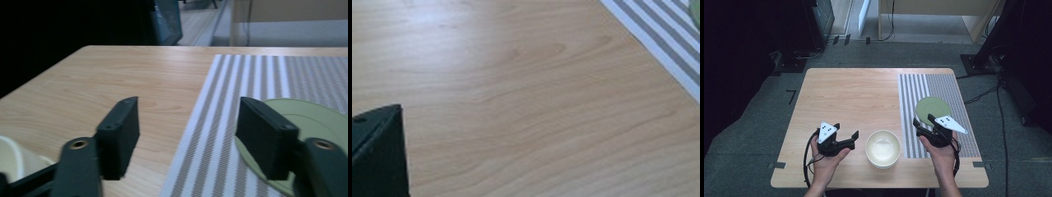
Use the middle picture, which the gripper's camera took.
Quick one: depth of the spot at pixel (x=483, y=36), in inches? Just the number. 13.3
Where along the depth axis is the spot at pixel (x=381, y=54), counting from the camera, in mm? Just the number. 304
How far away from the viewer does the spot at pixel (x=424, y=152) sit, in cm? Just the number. 24.8
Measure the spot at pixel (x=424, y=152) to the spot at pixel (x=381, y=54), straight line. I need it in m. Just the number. 0.098
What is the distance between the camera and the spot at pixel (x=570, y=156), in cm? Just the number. 26.3
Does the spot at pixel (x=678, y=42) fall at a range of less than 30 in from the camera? yep
